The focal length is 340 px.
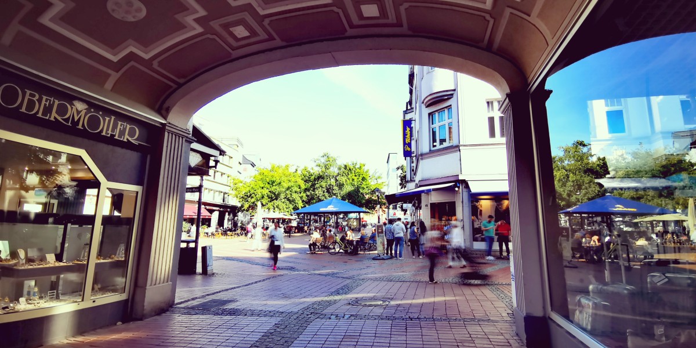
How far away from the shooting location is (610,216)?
3723mm

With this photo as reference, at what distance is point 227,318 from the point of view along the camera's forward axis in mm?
5359

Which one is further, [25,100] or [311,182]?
[311,182]

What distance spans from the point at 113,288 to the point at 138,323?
68cm

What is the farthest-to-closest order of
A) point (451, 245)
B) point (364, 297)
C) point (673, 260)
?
point (451, 245) → point (364, 297) → point (673, 260)

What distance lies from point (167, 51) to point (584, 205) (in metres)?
5.89

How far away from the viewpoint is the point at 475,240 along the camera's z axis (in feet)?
51.1

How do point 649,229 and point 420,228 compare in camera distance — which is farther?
point 420,228

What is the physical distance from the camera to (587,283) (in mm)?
4324

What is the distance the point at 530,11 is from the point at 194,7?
3.77 m

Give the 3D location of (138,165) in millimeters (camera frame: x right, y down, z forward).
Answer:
(-3450, -148, 5625)

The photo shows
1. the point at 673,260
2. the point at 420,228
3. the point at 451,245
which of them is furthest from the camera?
the point at 420,228

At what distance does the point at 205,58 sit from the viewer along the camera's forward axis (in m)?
5.19

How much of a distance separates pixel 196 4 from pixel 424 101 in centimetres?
1527

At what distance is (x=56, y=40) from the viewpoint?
4152mm

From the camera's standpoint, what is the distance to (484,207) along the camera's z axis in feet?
50.7

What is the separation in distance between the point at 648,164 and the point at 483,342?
8.78ft

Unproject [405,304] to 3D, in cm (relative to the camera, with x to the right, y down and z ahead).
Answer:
(105, 237, 618)

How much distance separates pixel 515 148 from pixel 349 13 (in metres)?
2.83

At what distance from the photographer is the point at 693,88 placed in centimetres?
254

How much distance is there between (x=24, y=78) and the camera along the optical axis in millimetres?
3988

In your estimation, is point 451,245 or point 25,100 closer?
point 25,100

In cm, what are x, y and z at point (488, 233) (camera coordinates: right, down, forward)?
(514, 218, 1251)
